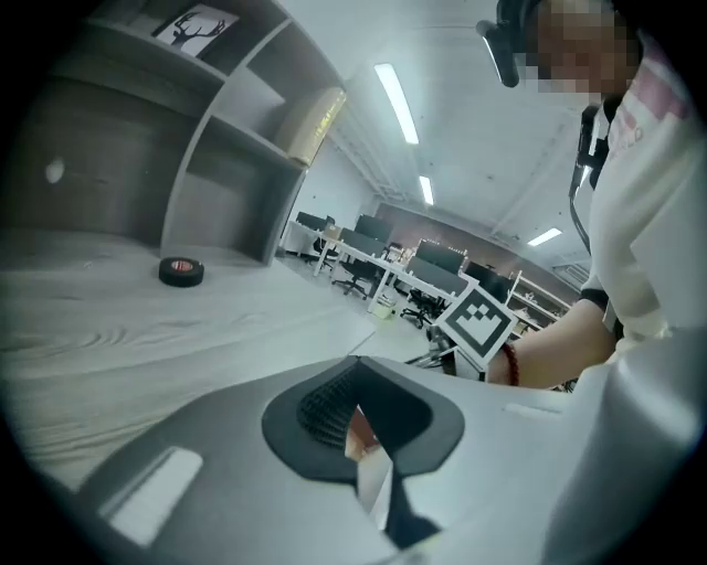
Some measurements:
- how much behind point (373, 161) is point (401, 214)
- 1.286 m
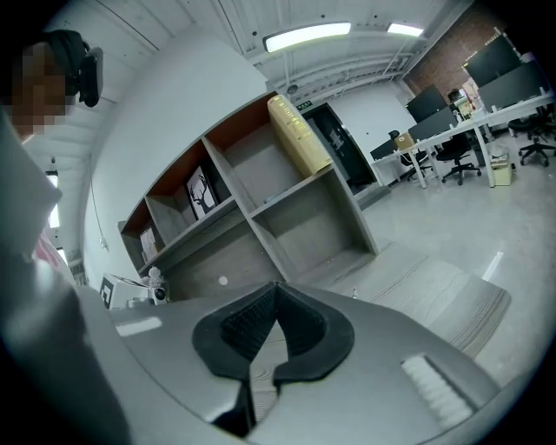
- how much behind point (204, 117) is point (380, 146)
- 1.649 m
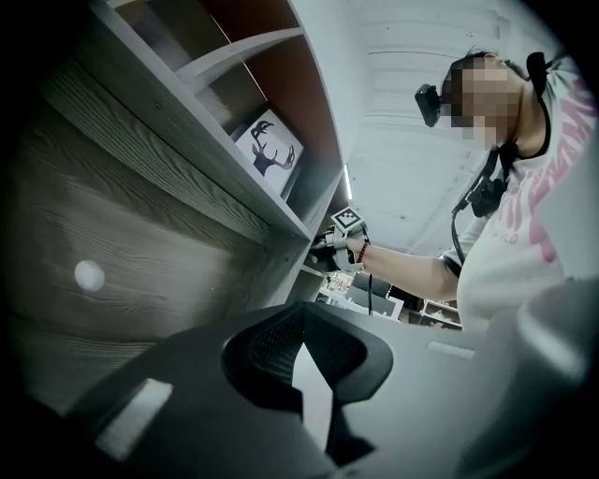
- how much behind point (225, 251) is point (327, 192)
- 0.057 m
